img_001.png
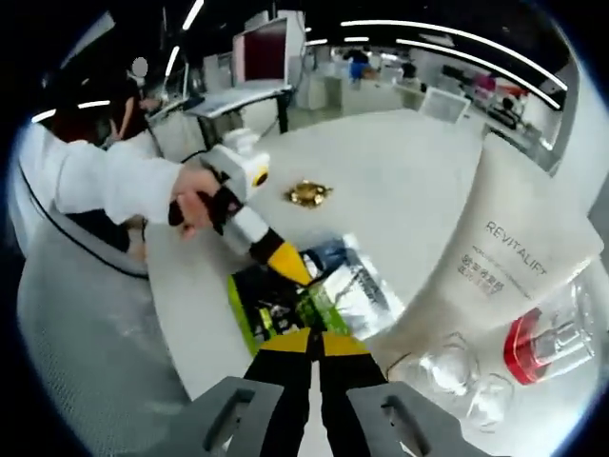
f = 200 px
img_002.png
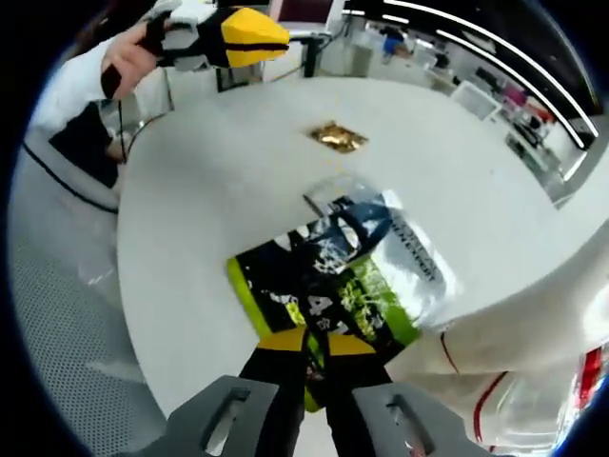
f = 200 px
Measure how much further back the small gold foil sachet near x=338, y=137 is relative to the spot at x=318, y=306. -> 10.6 centimetres
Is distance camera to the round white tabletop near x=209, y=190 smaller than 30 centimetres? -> yes
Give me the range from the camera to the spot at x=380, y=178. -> 20.3 centimetres
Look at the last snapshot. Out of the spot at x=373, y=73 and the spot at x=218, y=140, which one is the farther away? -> the spot at x=373, y=73
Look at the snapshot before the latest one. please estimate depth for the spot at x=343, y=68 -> 214.5 centimetres
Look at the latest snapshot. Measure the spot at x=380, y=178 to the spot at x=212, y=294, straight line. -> 19.1 centimetres
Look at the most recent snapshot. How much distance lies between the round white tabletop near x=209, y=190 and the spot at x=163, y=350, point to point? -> 14.5 centimetres
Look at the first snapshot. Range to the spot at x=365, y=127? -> 55.7 centimetres
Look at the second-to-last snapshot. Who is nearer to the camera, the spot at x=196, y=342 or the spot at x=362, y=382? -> the spot at x=362, y=382
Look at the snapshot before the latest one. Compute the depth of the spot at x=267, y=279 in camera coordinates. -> 19.6 centimetres
